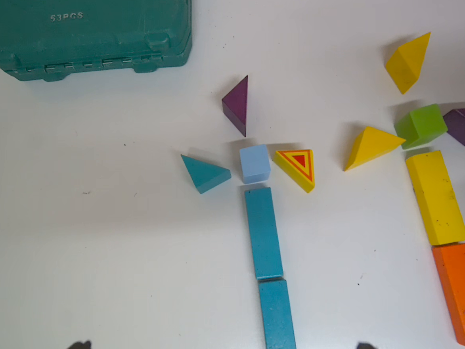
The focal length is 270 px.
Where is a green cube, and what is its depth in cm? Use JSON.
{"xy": [420, 127], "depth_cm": 27.2}
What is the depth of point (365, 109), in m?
0.31
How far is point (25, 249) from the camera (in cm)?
31.9
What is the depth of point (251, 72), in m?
0.33
